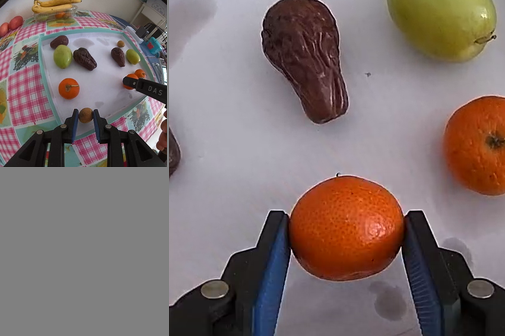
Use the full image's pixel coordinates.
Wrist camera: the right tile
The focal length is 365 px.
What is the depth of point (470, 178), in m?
0.12
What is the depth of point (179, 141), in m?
0.17
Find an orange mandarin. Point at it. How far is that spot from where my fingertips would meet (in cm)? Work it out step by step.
Where the fingertips would meet: pixel (345, 227), depth ≈ 12.9 cm
Orange mandarin: pixel (347, 235), depth ≈ 10.3 cm
Forward = object depth − fingertip depth = 10.3 − 12.9 = -2.6 cm
Right of the fingertips ≈ 0.0 cm
Down from the fingertips ≈ -0.5 cm
Total distance = √(forward² + right² + down²) = √((-2.6)² + 0.0² + (-0.5)²) = 2.6 cm
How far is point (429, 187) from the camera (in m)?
0.14
